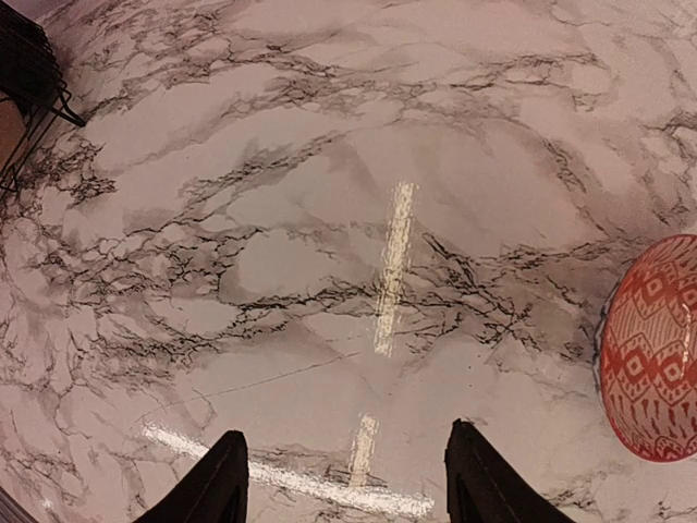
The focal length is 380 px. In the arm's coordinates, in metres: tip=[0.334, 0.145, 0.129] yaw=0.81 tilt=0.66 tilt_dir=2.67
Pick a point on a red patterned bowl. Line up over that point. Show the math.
Red patterned bowl: at (653, 349)
Where the gripper would land: (386, 382)
Error right in the image ≈ 0.112 m
Error up in the image ≈ 0.018 m
Image right, in the arm's axes = (cos(yaw), sin(yaw)) = (cos(0.81), sin(0.81)) = (0.689, 0.724)
Image up, in the arm's axes = (-sin(yaw), cos(yaw)) = (-0.724, 0.689)
Move = error right * image right + error up * image up = 0.112 * (0.689, 0.724) + 0.018 * (-0.724, 0.689) = (0.064, 0.093) m
Goal = tip + move = (0.334, 0.145) + (0.064, 0.093) = (0.398, 0.238) m
Distance to move = sqrt(0.064^2 + 0.093^2) = 0.113 m
Already lined up (within 0.02 m)? 0.113 >= 0.02, so no
